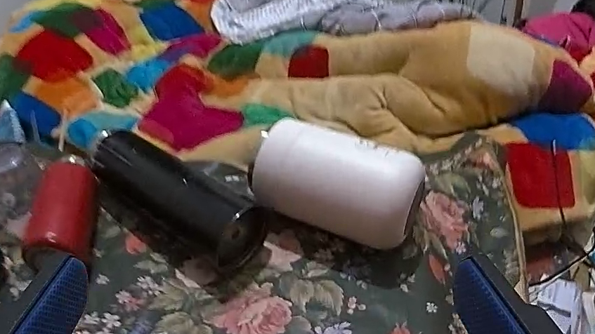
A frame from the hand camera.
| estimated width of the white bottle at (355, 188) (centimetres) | 8 |
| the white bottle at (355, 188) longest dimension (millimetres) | 136 |
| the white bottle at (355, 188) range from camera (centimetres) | 33 |
